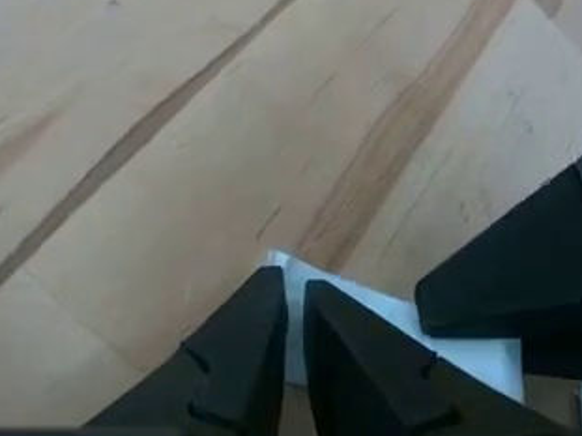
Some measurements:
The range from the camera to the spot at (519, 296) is 0.109 m.
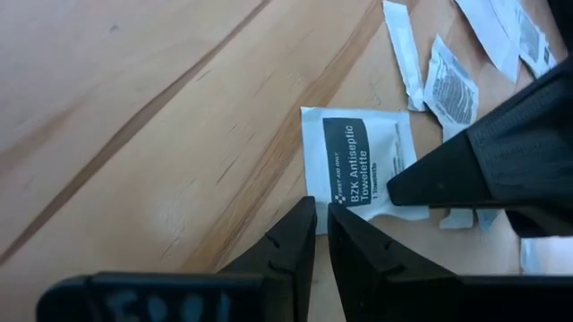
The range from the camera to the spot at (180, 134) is 0.086 m.
